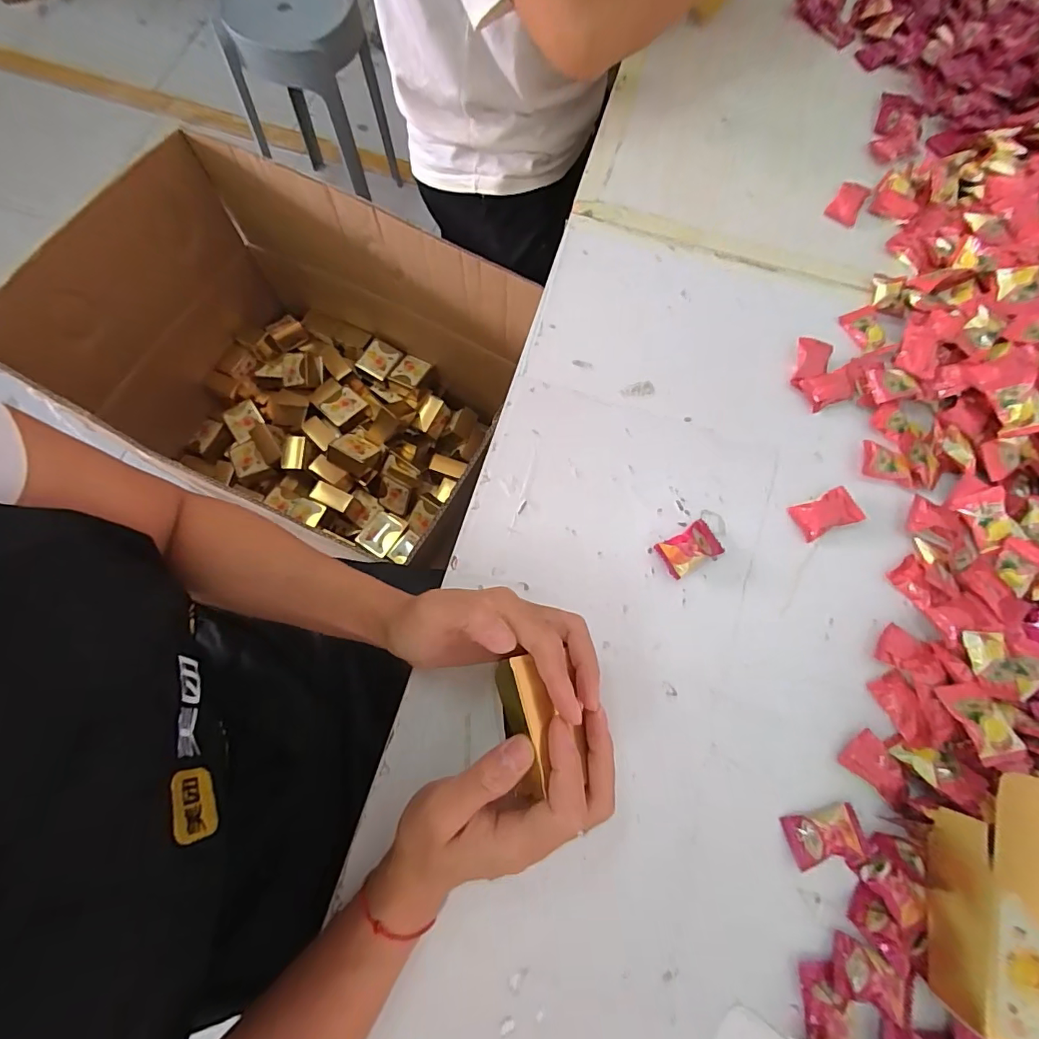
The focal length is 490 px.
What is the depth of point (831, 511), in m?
0.39
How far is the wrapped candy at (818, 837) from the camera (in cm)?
32.3
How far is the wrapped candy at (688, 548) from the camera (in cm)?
37.8
